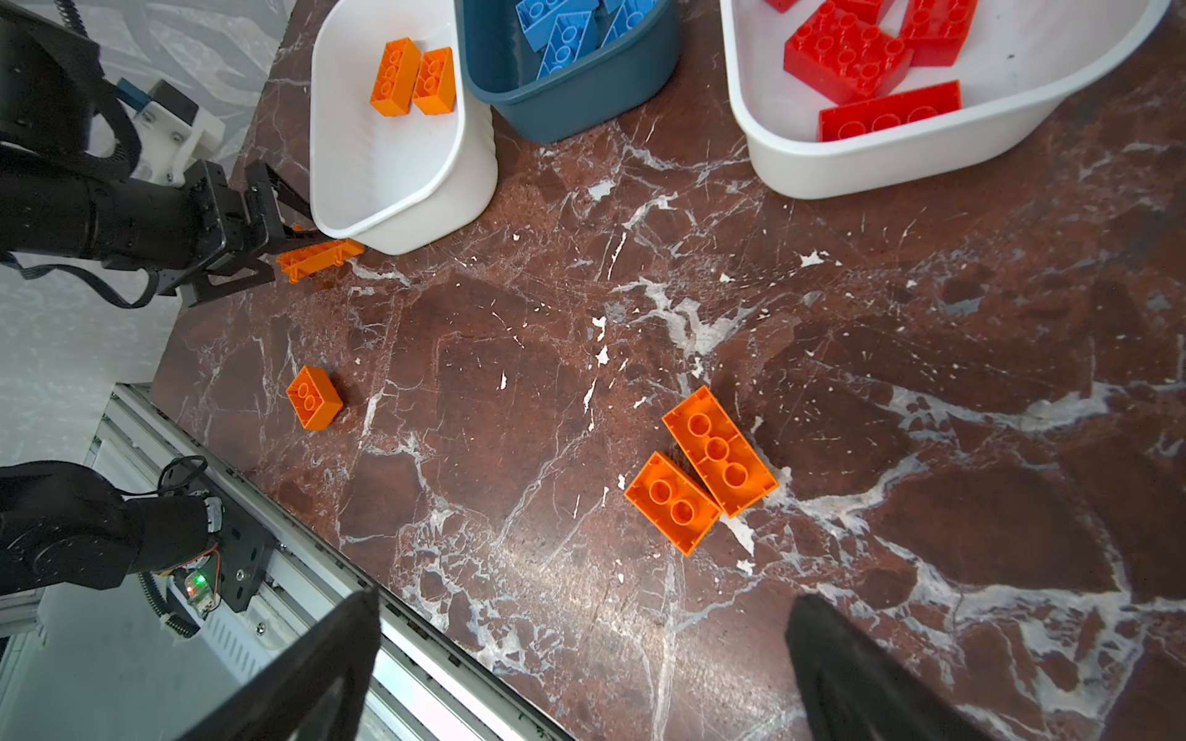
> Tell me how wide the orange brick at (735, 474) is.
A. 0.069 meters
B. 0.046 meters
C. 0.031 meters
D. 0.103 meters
C
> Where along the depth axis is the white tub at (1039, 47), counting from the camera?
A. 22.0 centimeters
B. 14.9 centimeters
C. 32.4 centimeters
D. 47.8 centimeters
A
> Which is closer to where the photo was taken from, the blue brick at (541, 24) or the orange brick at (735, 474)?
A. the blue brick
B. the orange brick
B
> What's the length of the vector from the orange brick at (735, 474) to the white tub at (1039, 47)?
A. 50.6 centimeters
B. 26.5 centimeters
B
